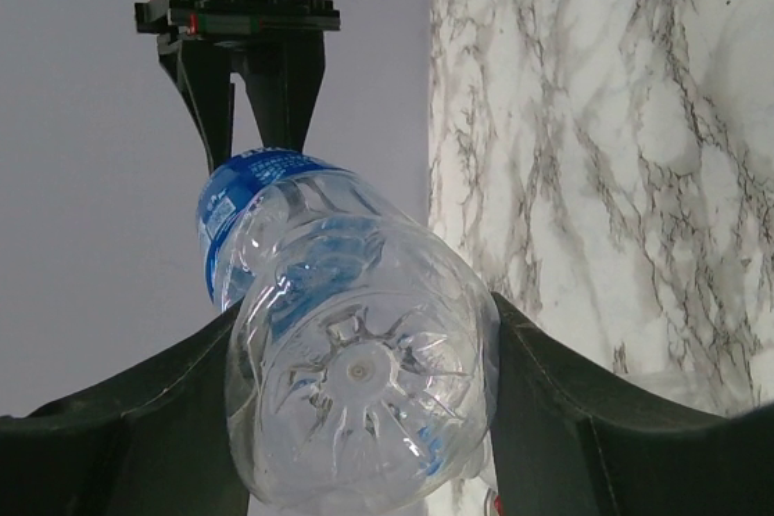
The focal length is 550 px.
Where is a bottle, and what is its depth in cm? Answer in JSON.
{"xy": [362, 359], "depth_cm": 11.9}
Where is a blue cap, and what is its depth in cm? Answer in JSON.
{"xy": [233, 186], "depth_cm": 19.0}
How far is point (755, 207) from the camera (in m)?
0.344
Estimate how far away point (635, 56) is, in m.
0.437
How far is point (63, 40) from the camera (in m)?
0.562
